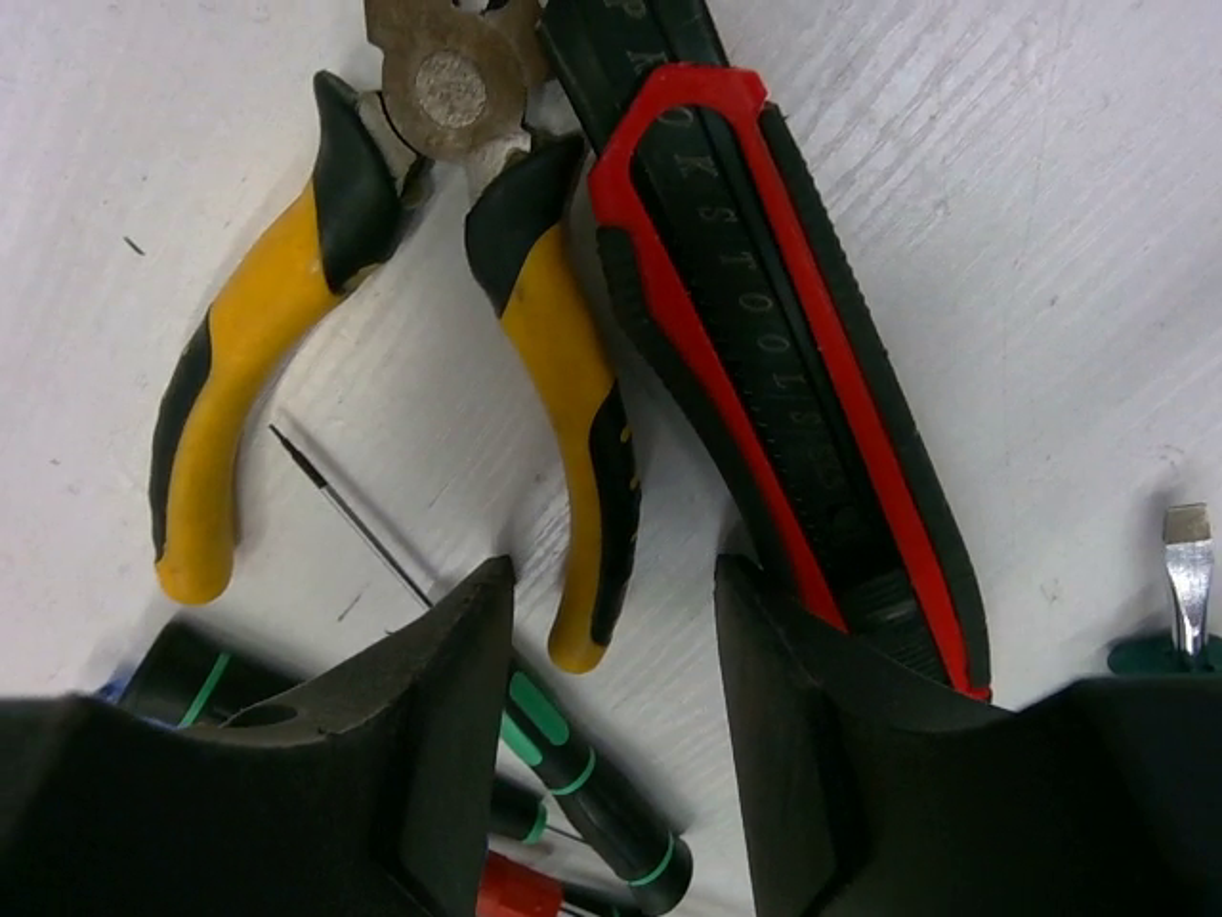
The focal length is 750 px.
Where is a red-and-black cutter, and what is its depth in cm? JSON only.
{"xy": [736, 295], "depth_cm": 10.8}
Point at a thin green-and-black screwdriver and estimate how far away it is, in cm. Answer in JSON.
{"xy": [600, 801], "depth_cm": 16.9}
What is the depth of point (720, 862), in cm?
19.9
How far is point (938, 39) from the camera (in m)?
0.102
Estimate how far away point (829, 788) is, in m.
0.070
